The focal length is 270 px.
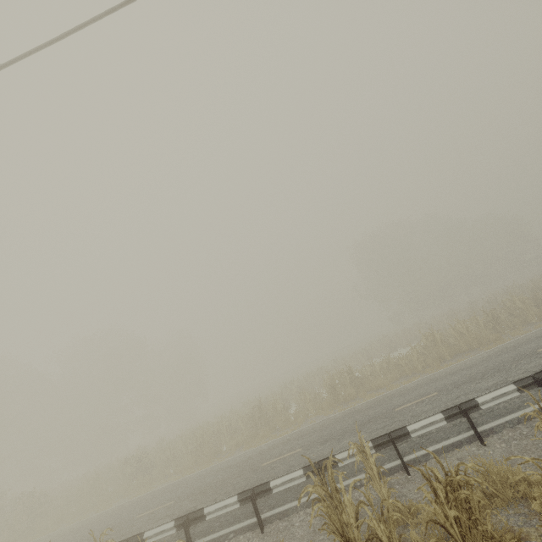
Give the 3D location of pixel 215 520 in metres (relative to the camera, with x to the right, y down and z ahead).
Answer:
(-1.72, 7.72, 8.39)

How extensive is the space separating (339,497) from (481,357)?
1208cm

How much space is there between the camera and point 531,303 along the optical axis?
16.9 metres

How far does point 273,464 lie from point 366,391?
826 centimetres

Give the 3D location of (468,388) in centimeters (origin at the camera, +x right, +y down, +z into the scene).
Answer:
(715, 424, 980)

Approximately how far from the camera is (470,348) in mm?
16016

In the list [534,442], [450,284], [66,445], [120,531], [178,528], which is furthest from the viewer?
[450,284]

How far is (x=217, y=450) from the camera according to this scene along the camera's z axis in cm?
1781

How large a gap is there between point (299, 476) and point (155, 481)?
15.4m

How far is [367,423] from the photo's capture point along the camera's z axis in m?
10.7

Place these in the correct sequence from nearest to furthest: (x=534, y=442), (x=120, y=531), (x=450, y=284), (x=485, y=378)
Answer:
(x=534, y=442) < (x=485, y=378) < (x=120, y=531) < (x=450, y=284)

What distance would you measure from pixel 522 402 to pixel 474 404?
5.57ft

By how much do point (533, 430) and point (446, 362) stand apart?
10.1 metres

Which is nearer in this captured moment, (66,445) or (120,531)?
(120,531)

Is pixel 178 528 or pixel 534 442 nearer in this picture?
pixel 534 442

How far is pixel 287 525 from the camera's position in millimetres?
6918

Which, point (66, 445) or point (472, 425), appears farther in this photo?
point (66, 445)

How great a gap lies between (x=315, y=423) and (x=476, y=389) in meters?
7.87
